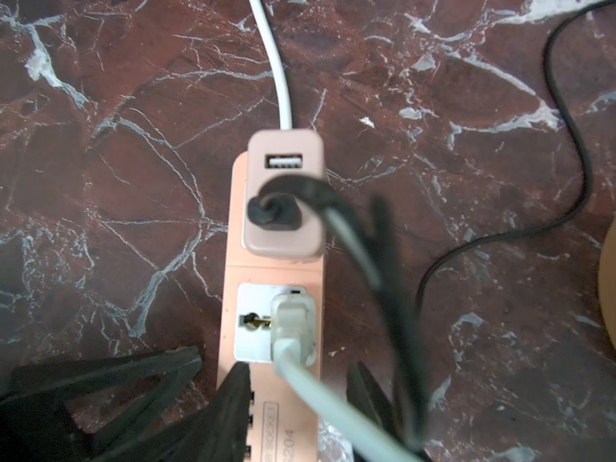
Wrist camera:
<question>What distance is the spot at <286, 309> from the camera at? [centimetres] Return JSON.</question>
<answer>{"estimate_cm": 11}</answer>
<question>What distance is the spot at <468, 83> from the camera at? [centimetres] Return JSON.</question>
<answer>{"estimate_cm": 16}</answer>
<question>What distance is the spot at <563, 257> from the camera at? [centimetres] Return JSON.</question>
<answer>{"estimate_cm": 15}</answer>
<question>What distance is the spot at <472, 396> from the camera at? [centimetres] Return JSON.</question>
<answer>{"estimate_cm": 14}</answer>
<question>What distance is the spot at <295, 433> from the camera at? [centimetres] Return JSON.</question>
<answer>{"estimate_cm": 12}</answer>
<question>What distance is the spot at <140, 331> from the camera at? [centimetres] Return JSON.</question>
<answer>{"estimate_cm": 16}</answer>
